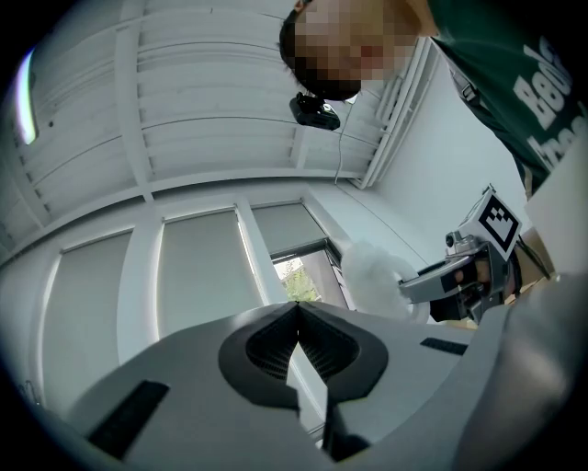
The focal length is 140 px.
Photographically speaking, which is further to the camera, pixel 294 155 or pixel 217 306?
pixel 294 155

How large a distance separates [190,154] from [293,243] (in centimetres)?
136.1

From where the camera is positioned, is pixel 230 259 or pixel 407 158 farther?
pixel 407 158

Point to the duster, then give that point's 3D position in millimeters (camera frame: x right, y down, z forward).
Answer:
(373, 275), at (99, 51, 159)

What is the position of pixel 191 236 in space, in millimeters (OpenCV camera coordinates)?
(-931, 15, 1085)

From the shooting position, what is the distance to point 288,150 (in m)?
1.519

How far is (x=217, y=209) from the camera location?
1319 millimetres

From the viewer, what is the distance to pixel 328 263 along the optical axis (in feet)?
4.822

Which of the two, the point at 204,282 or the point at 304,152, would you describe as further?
the point at 304,152

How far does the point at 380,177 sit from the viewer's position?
84.78 inches

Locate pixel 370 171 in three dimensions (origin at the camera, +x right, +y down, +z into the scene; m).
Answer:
(1.275, -1.074, 2.059)

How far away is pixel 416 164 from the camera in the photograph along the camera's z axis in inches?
63.94

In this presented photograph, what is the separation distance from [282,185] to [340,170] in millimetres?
945

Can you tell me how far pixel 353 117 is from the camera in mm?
1465

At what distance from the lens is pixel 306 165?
69.32 inches

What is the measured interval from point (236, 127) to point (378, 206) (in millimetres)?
2043

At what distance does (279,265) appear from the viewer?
4.491 ft

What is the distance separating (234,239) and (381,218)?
174.4 centimetres
